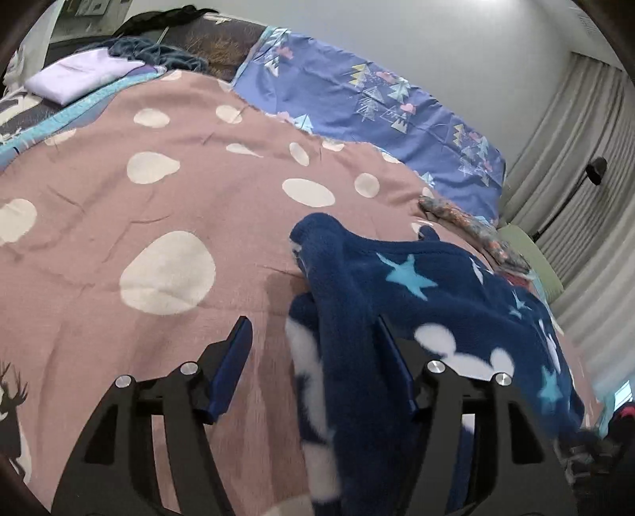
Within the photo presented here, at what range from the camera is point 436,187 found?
98.9 cm

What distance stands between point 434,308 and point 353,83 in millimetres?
1019

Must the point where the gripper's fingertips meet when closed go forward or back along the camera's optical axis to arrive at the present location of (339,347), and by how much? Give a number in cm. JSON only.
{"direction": "back", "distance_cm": 3.1}

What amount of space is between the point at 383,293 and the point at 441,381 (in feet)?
0.28

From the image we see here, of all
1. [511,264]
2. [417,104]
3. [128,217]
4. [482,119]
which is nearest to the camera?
[128,217]

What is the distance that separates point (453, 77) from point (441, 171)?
0.60m

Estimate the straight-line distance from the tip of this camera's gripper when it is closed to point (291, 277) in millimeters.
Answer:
50

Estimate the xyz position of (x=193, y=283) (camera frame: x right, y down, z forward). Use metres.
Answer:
(-0.074, 0.016, 0.137)

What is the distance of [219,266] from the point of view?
15.6cm

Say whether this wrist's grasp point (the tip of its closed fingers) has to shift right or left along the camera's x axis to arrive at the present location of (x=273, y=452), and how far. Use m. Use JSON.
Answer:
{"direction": "left", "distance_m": 0.018}

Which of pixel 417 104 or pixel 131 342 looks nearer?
pixel 131 342

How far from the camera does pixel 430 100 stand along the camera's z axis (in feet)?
2.90

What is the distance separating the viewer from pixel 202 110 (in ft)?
1.31

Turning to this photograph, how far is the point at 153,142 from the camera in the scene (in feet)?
0.84

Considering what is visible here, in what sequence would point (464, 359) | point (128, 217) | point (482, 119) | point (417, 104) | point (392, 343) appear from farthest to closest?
point (482, 119), point (417, 104), point (128, 217), point (464, 359), point (392, 343)

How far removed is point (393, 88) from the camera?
2.776ft

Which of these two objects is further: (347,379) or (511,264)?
(511,264)

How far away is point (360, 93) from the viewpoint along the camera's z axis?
83.8 centimetres

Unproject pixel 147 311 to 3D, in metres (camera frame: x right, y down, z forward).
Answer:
(-0.093, 0.030, 0.110)

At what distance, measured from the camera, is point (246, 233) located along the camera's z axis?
0.19 meters

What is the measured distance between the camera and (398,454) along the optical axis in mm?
67

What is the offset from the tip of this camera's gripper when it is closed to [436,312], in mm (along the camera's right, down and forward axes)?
(81, 2, 13)

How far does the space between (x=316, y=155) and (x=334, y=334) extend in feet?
1.91

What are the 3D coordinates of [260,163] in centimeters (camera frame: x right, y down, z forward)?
(-7.3, -13.0, 31.5)

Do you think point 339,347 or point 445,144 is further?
point 445,144

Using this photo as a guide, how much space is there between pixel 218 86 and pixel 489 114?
4.870 ft

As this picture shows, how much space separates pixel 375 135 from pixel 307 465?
1.05 meters
